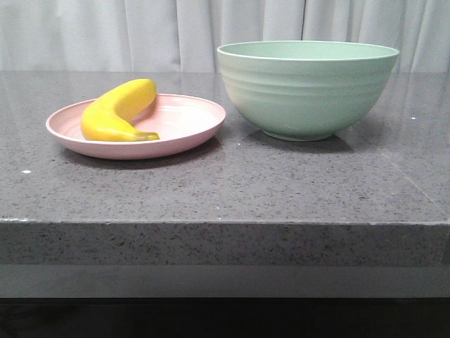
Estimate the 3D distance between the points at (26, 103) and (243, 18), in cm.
57.5
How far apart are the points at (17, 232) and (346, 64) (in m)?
0.303
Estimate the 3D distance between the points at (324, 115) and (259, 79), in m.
0.074
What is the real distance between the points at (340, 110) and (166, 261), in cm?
21.7
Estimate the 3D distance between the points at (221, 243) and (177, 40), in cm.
67.0
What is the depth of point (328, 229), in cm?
25.3
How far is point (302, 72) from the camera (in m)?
0.313
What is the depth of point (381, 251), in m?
0.260
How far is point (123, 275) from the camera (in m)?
0.295
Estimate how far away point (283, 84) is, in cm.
32.4
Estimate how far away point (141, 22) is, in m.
0.790
